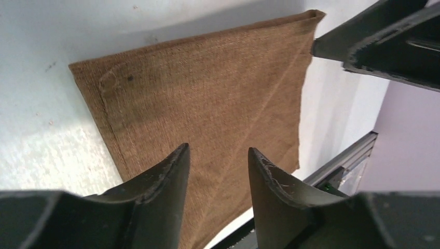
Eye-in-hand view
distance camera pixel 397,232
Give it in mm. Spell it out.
thirty-one millimetres
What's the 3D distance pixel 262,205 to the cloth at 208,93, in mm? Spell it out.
one hundred seventeen millimetres
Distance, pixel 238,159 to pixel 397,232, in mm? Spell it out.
two hundred thirty-one millimetres
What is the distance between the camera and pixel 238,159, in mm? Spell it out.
two hundred sixty millimetres
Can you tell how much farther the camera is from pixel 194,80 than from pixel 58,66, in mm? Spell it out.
fifty-four millimetres
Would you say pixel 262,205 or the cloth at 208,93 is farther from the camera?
the cloth at 208,93
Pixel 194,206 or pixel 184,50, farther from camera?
pixel 194,206
